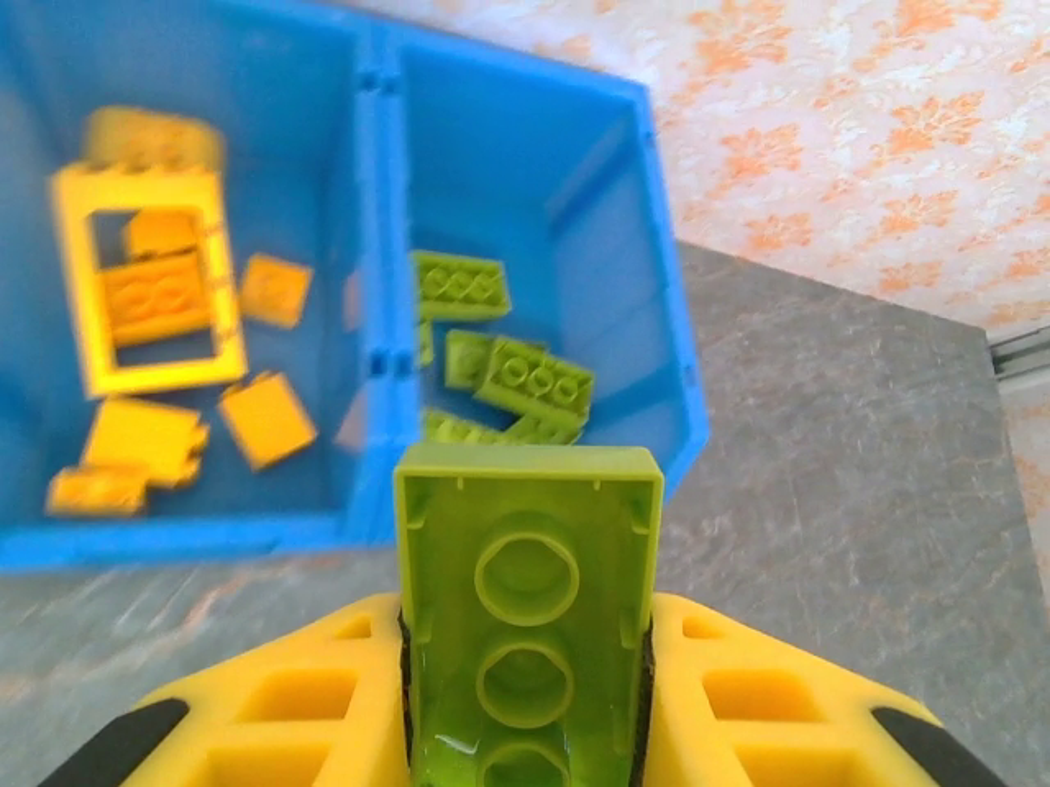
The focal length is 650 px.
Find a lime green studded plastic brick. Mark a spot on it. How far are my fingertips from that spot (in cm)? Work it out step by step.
Where the fingertips would meet: pixel (525, 633), depth ~ 9.4 cm
Lime green studded plastic brick: pixel (527, 541), depth ~ 7.9 cm
Forward = object depth - fingertip depth = 7.9 - 9.4 = -1.5 cm
Right of the fingertips ~ 0.0 cm
Down from the fingertips ~ -1.7 cm
Total distance = sqrt(forward**2 + right**2 + down**2) = sqrt((-1.5)**2 + 0.0**2 + (-1.7)**2) = 2.3 cm
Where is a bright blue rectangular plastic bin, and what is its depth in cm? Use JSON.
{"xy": [384, 138], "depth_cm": 28.4}
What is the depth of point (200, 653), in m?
0.298
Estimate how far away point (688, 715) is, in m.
0.061
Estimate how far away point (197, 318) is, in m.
0.313
